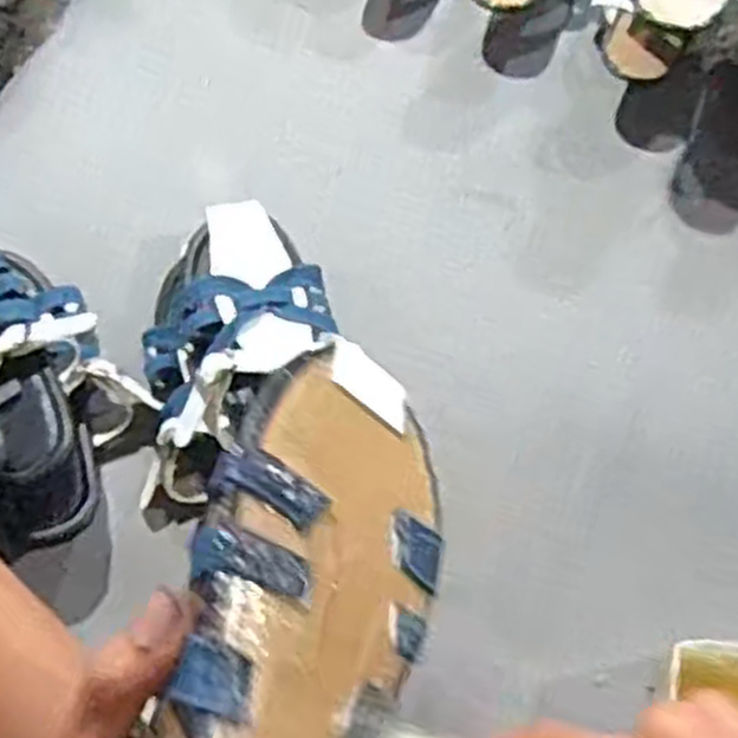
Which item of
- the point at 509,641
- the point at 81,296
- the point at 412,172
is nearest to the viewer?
the point at 509,641

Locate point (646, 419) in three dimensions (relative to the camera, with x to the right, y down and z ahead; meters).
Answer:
(0.202, 0.036, 0.673)

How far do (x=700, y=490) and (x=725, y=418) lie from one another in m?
0.057

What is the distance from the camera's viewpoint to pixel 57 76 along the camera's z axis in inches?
29.73

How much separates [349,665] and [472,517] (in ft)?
1.180

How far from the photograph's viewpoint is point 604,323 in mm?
701

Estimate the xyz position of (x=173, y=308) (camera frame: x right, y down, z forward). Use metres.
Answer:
(-0.140, -0.044, 0.672)

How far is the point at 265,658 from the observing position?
0.276 metres

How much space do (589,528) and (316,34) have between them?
47.7 centimetres

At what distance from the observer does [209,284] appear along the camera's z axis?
66.2 centimetres

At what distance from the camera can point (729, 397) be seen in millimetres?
673

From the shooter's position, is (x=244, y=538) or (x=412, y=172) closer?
(x=244, y=538)

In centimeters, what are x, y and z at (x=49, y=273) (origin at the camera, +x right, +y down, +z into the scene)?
(-23.5, -7.1, 69.4)

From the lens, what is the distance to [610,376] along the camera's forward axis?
687mm

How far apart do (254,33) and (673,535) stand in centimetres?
53.0

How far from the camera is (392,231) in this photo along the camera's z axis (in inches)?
29.14

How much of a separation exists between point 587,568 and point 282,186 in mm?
371

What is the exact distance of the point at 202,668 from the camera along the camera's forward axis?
0.265 meters

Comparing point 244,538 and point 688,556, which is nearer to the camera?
point 244,538

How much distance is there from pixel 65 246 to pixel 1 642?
1.235 feet

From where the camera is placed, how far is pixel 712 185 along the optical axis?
744 mm

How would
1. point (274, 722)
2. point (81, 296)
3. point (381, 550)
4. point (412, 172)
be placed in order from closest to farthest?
point (274, 722)
point (381, 550)
point (81, 296)
point (412, 172)

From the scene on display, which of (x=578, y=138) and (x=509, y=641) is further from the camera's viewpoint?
(x=578, y=138)
